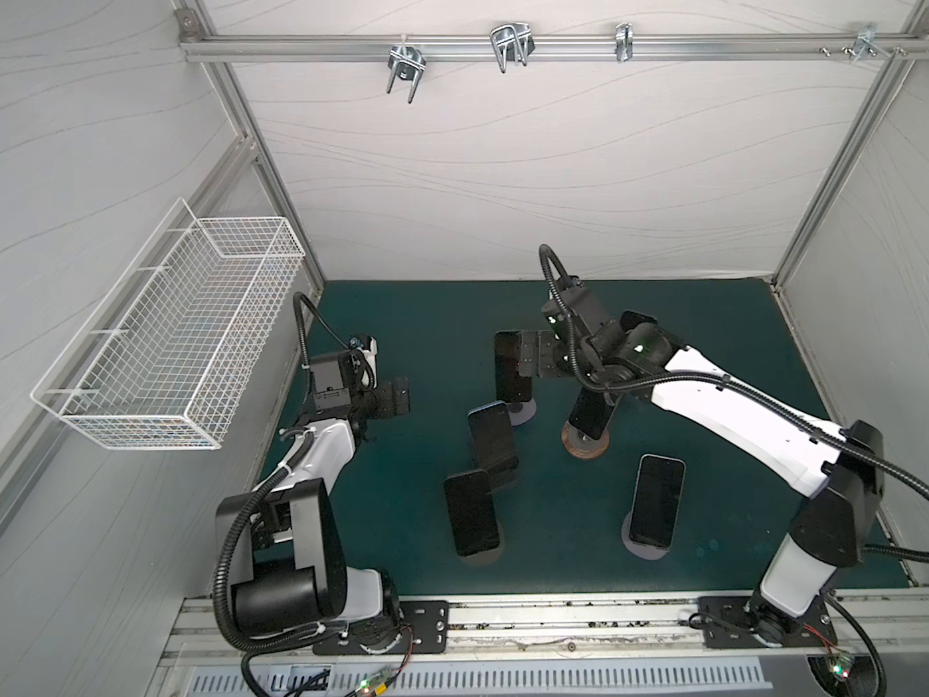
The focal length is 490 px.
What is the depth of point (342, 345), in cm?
80.5
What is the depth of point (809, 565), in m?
0.55
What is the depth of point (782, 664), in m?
0.73
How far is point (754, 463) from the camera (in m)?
0.51
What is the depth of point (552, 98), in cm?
91.6
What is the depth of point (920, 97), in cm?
85.7
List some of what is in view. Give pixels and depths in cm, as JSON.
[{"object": "black phone", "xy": [473, 515], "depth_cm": 77.6}, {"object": "white wire basket", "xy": [174, 349], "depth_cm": 70.4}, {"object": "wood ring phone stand", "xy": [580, 445], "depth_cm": 95.0}, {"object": "black phone", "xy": [491, 432], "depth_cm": 82.2}, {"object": "aluminium base rail", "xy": [848, 626], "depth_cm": 73.4}, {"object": "grey stand", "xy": [481, 559], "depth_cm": 80.7}]
